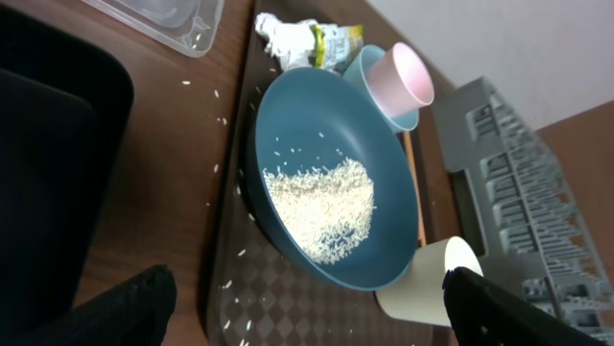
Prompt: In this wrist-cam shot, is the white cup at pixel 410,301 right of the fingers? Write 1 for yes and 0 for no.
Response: 1

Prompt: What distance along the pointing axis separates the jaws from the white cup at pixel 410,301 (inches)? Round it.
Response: 5 inches

